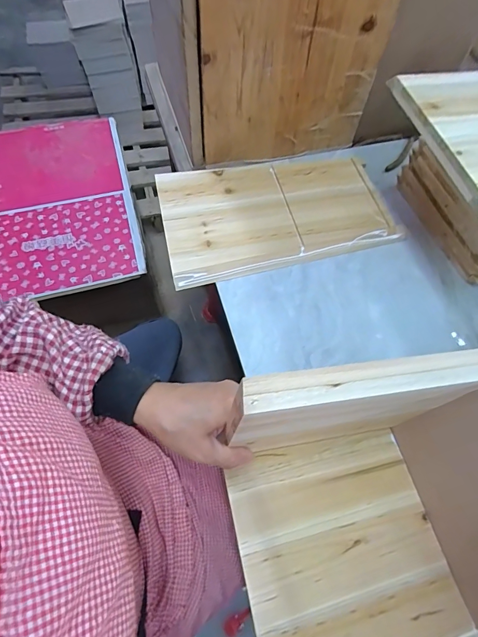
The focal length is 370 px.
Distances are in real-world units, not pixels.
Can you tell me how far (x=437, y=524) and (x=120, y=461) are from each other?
355 mm

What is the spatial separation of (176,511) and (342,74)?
67.6 centimetres

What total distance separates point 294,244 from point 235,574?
46.7 cm

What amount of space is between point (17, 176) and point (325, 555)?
3.808 feet

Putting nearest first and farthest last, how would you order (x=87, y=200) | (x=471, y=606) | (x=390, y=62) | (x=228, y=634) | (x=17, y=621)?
1. (x=17, y=621)
2. (x=471, y=606)
3. (x=390, y=62)
4. (x=228, y=634)
5. (x=87, y=200)

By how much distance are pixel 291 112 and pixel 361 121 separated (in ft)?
0.51

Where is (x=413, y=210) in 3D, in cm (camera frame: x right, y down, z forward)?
(30.0, -18.6, 62.6)

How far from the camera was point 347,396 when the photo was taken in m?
0.24

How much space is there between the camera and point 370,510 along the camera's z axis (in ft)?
1.28

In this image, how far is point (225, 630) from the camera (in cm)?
66.1

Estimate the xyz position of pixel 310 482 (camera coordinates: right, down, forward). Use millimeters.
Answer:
(77, 178, 400)

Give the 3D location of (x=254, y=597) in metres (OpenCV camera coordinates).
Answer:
(0.014, 0.264, 0.350)

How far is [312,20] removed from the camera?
488mm

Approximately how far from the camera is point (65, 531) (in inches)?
7.64

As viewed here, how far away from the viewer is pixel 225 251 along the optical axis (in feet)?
1.78

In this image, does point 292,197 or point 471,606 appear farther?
point 292,197

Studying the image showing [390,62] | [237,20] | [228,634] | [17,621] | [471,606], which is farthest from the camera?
[228,634]

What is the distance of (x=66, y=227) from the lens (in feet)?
3.05

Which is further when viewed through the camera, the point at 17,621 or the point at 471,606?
the point at 471,606

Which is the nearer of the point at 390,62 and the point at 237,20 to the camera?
the point at 237,20

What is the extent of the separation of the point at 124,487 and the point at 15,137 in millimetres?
1120

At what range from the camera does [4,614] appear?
15.1 centimetres

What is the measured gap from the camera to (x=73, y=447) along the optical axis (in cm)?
24.2
